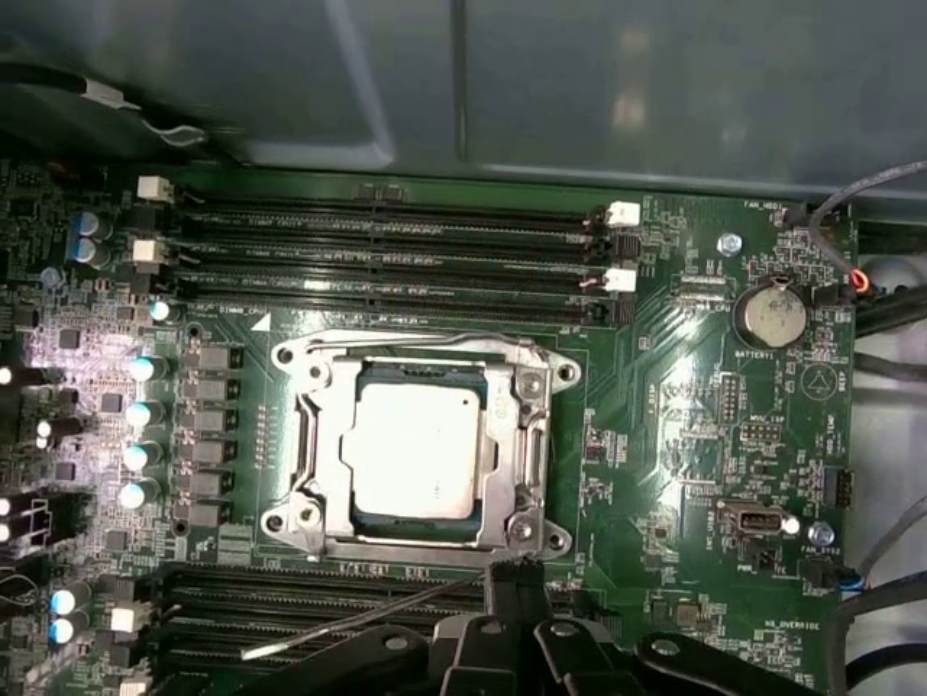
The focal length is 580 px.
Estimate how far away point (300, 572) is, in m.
0.19
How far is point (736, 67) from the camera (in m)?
0.12
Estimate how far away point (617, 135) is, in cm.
15.6
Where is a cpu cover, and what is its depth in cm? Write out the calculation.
Position in the image: (519, 437)
Endpoints: (294, 443), (548, 453)
Apparent size = sqrt((548 - 294)**2 + (453 - 443)**2) = 254 px
Real size ~ 8.2 cm
Distance = focal length * real size / apparent size = 580 * 8.2 / 254 = 18.7 cm
